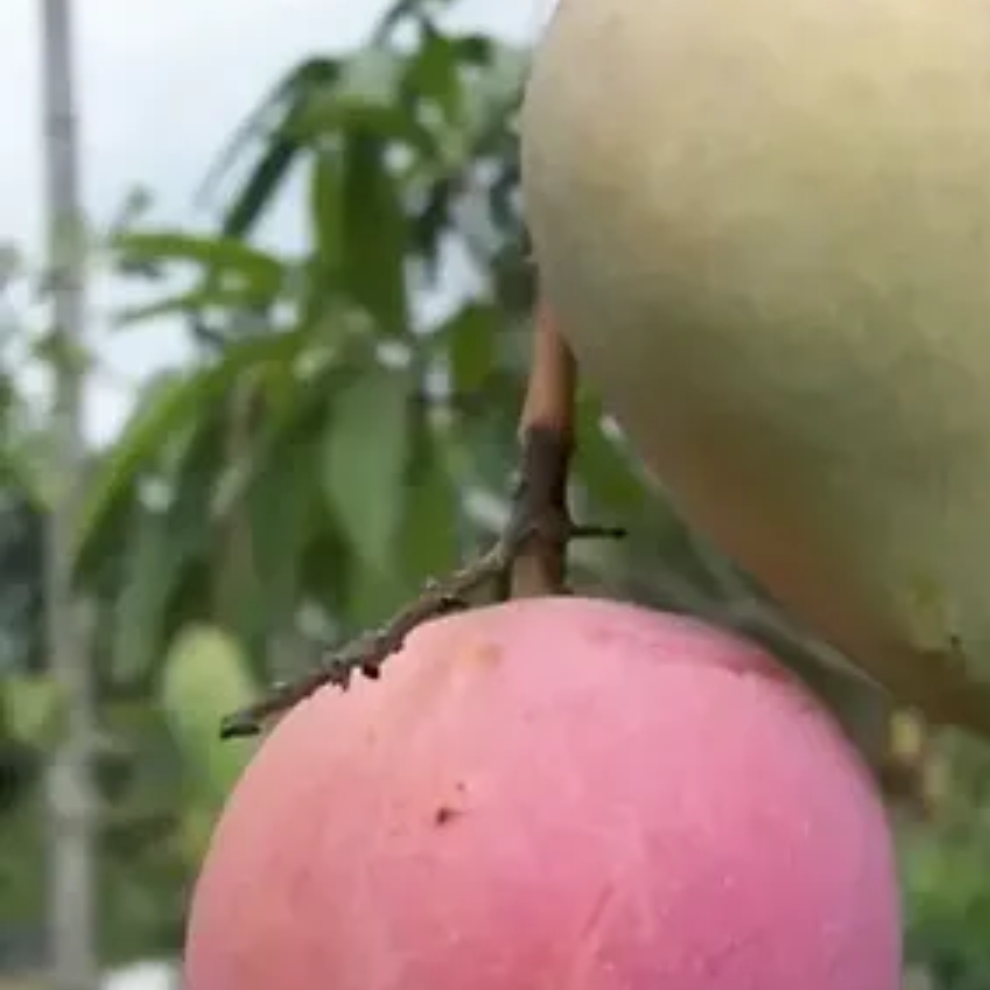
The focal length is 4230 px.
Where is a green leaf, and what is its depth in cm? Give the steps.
Pixel: (166, 432)
Endpoints: (78, 568), (288, 330)
Size in pixels = sqrt((288 - 78)**2 + (568 - 330)**2) = 317 px
Actual size ~ 17.5 cm
Depth = focal length * actual size / size in pixels = 4230 * 17.5 / 317 = 233.5 cm
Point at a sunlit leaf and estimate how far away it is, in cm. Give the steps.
Pixel: (369, 460)
Endpoints: (365, 564), (372, 369)
Size in pixels = sqrt((372 - 365)**2 + (564 - 369)**2) = 195 px
Actual size ~ 10.3 cm
Depth = focal length * actual size / size in pixels = 4230 * 10.3 / 195 = 223.4 cm
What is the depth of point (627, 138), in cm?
134.8
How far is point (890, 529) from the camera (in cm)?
136.3
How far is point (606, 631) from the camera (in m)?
1.360
